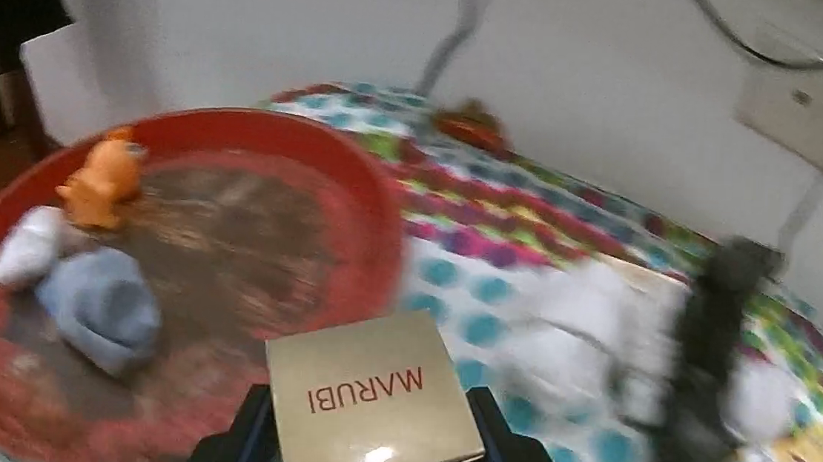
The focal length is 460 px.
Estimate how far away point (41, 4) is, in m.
0.61
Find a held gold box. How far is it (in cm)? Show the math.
Location: (370, 414)
Endpoints: (278, 441), (466, 397)
Span in pixels = sqrt((466 - 278)^2 + (441 - 397)^2) = 193 px
Actual span: about 4.3 cm
Distance from the camera = focal length * actual span / span in pixels = 460 * 4.3 / 193 = 10.2 cm
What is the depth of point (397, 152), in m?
0.37
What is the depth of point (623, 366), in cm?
20.8
